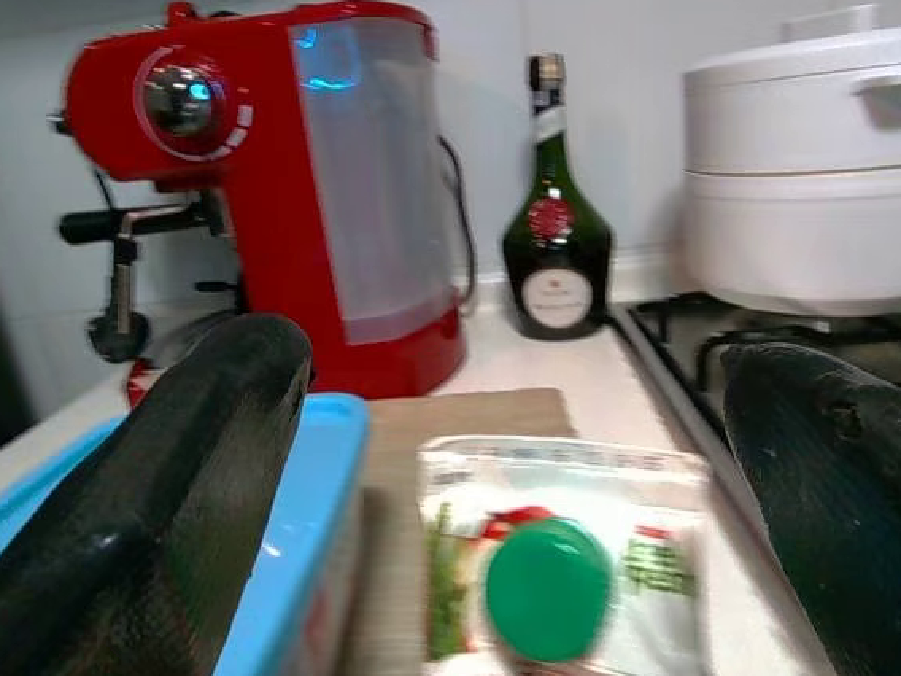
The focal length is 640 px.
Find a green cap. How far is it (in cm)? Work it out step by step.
Location: (550, 582)
Opposite edges: (485, 589), (612, 589)
Apparent size = 612 - 485 = 127 px
Physical size ~ 3.0 cm
Distance from the camera = focal length * physical size / apparent size = 640 * 3.0 / 127 = 15.1 cm
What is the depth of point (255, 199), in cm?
45.2
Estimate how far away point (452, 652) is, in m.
0.16
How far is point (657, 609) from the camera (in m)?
0.15
